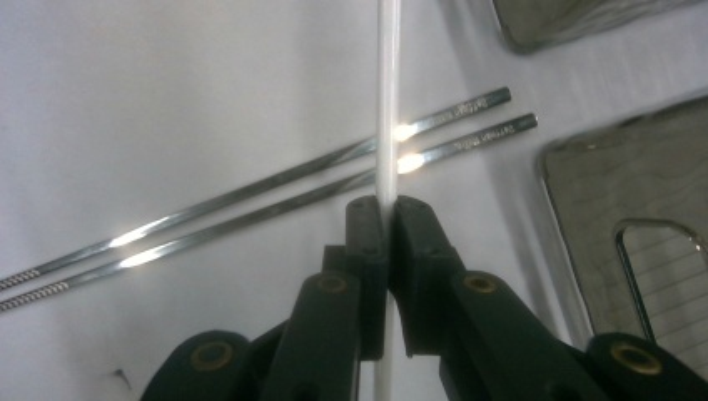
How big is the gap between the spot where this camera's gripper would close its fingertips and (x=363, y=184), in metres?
0.043

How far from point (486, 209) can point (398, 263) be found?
0.290 ft

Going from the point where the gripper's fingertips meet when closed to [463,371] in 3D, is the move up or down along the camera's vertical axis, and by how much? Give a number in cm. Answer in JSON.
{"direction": "down", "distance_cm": 2.3}

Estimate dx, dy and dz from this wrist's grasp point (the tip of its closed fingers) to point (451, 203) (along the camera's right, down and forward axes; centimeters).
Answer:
(3.4, -0.6, 4.5)

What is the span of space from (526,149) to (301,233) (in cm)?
10.6

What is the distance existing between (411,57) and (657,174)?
3.85 inches

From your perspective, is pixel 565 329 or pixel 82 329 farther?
pixel 565 329

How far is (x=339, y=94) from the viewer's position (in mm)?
153

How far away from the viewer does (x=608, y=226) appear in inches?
5.22

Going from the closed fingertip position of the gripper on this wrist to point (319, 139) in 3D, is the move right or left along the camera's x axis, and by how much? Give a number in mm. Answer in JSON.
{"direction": "left", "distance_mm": 23}

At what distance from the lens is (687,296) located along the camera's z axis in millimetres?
113

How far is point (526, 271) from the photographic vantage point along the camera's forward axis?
0.529ft

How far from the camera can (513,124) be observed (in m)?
0.160

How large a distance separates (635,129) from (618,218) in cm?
3.1

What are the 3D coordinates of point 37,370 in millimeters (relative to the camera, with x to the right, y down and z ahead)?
(-121, 65, 138)

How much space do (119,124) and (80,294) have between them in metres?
0.068

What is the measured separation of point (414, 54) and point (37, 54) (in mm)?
149

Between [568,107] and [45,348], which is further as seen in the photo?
[568,107]

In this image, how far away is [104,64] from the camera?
0.142m

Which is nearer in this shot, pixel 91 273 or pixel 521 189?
pixel 91 273

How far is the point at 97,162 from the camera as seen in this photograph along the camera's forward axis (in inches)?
5.55

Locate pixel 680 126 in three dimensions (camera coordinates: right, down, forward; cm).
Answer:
(9.0, -2.0, 9.9)

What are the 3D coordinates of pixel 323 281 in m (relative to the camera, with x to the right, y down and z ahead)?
(-0.006, 0.015, 0.069)

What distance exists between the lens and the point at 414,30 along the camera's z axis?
0.513ft

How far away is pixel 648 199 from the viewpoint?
0.113 metres
